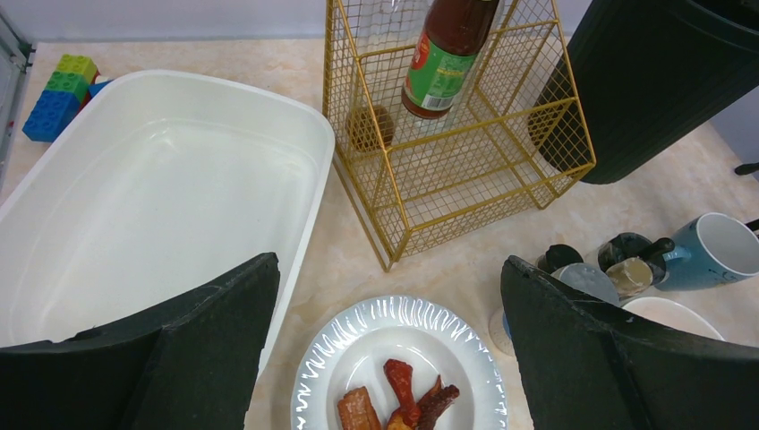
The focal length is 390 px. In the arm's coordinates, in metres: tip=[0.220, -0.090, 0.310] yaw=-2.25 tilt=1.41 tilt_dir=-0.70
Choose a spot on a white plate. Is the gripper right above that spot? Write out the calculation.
White plate: pixel (399, 327)
Spot straight below the gripper: (342, 377)
Offset right in the image ≈ 0.057 m
Offset up in the image ≈ 0.050 m
Image right, in the arm's axes = (cos(yaw), sin(yaw)) = (cos(-2.25), sin(-2.25)) = (-0.628, -0.778)
Image up, in the arm's axes = (-sin(yaw), cos(yaw)) = (0.778, -0.628)
Move = offset right × image right + offset up × image up = 0.057 × (-0.628, -0.778) + 0.050 × (0.778, -0.628) = (0.003, -0.076) m
New position = tip + move = (0.220, -0.090) + (0.003, -0.076) = (0.223, -0.166) m
Length of the move = √(0.003² + (-0.076)²) = 0.076 m
Lined up (within 0.02 m)? 0.076 ≥ 0.02, so no
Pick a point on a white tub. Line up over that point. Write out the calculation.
White tub: pixel (172, 188)
Spot straight below the gripper: (342, 377)
Offset right in the image ≈ -0.221 m
Offset up in the image ≈ 0.211 m
Image right, in the arm's axes = (cos(yaw), sin(yaw)) = (cos(-2.25), sin(-2.25)) = (-0.628, -0.778)
Image up, in the arm's axes = (-sin(yaw), cos(yaw)) = (0.778, -0.628)
Move = offset right × image right + offset up × image up = -0.221 × (-0.628, -0.778) + 0.211 × (0.778, -0.628) = (0.303, 0.039) m
New position = tip + move = (0.220, -0.090) + (0.303, 0.039) = (0.523, -0.051) m
Length of the move = √(0.303² + 0.039²) = 0.305 m
Already lined up (within 0.02 m)? 0.305 ≥ 0.02, so no
